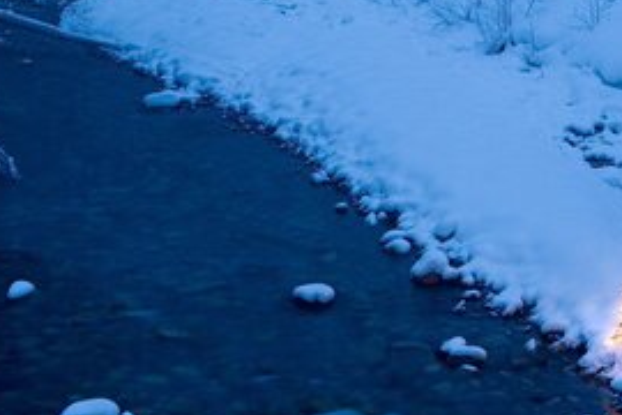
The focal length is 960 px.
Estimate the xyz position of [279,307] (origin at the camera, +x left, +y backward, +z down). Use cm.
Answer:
(34, -1099, 114)

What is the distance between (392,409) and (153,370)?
7.88ft

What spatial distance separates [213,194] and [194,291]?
3046mm

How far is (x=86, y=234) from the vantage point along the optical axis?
12.6 metres

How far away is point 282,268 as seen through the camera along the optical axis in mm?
11898

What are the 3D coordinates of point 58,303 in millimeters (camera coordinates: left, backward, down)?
(2747, -10823, 1050)

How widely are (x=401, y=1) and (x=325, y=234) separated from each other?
10.3 metres

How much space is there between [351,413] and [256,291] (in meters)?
2.74

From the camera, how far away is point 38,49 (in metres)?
20.5

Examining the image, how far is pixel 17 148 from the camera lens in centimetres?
1531

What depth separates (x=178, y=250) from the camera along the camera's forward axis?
12320mm

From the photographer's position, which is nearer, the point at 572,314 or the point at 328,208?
the point at 572,314

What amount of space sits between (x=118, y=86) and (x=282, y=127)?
13.2ft

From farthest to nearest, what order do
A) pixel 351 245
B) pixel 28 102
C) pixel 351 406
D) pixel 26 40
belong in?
1. pixel 26 40
2. pixel 28 102
3. pixel 351 245
4. pixel 351 406

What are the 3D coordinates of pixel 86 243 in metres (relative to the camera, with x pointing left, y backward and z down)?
(2.80, -12.34, 0.45)

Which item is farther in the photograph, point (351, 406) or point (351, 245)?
point (351, 245)

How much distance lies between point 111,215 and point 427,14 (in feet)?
32.7

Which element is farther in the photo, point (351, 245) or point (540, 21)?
point (540, 21)

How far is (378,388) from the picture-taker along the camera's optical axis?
941 cm

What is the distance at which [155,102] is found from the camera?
17622 mm

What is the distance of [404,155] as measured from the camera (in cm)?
1444

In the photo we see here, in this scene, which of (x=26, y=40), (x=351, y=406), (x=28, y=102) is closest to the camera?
(x=351, y=406)

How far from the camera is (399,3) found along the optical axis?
21.5 metres
